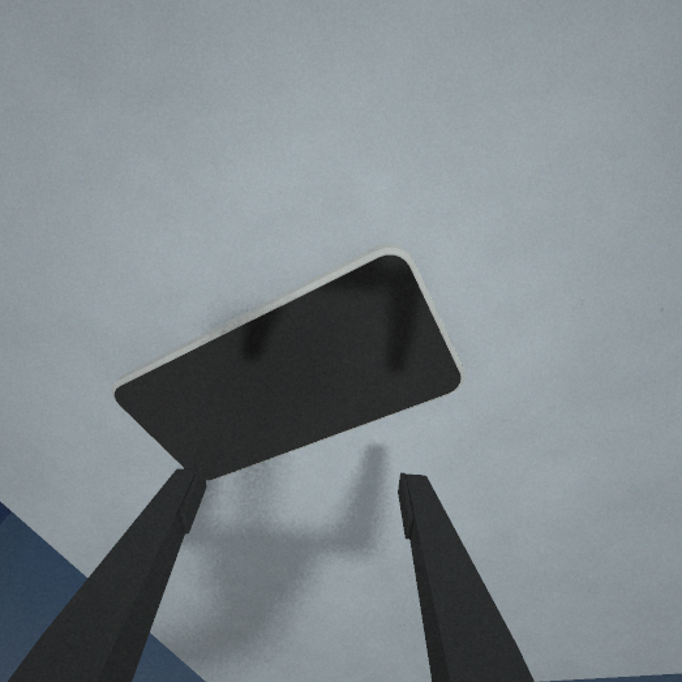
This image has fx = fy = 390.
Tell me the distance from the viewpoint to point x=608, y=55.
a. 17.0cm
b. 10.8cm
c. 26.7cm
b
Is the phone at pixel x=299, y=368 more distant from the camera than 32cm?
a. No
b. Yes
a
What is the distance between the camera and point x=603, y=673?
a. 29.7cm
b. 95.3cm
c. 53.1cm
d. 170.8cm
a
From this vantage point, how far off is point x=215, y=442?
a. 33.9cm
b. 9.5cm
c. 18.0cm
c
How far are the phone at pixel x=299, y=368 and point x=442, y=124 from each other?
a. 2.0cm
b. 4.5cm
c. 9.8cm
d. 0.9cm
c
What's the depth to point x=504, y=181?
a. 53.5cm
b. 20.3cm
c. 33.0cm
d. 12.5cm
d
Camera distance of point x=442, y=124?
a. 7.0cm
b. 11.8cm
b
